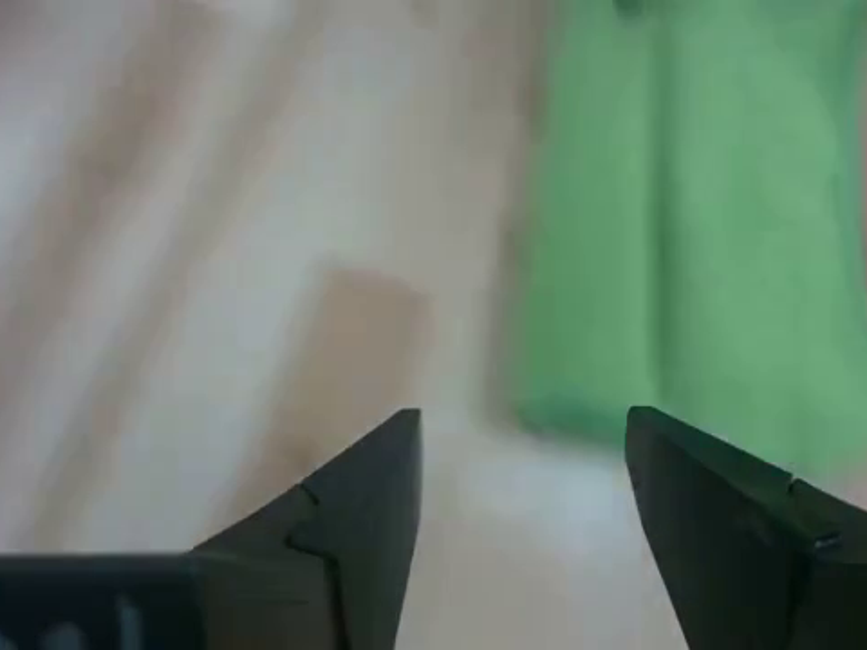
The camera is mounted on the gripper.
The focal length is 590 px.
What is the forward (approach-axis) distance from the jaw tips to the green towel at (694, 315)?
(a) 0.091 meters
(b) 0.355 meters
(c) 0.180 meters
(a)
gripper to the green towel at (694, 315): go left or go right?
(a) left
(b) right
(b)
